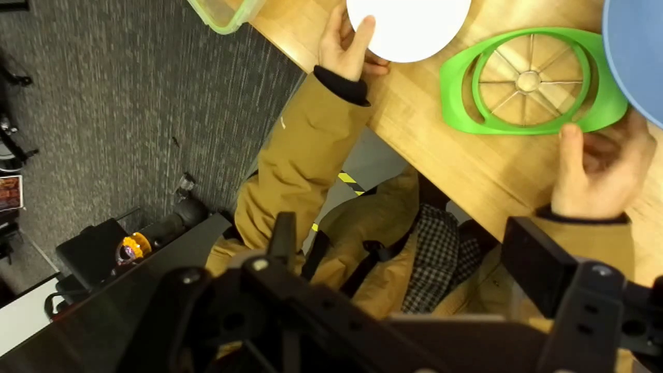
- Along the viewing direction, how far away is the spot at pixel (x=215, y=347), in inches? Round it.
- Around 4 in.
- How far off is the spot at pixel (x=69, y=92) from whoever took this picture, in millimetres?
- It's about 3081 mm away.
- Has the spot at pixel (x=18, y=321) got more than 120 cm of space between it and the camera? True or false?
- true
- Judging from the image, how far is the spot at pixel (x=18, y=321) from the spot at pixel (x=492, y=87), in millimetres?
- Somewhere around 3761 mm.
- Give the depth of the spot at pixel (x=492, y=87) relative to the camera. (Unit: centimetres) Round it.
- 47 cm from the camera.
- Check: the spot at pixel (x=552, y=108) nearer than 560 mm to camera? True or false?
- true
